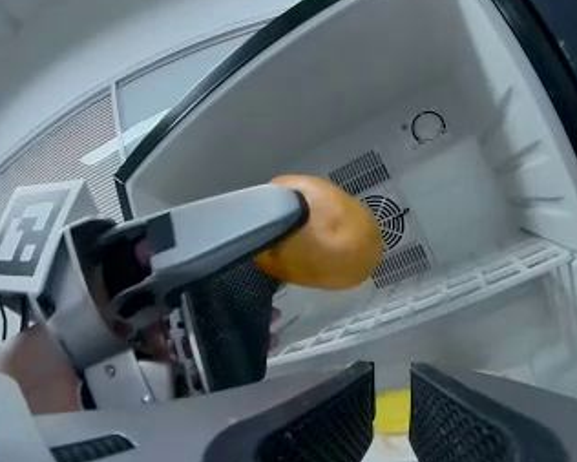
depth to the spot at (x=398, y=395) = 27 cm.
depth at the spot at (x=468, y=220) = 29 cm.
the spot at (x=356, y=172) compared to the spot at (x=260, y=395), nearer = The spot at (x=260, y=395).
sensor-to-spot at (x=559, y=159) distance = 10 cm.
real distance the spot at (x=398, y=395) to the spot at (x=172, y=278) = 28 cm.
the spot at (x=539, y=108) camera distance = 10 cm.
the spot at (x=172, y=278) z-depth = 13 cm.
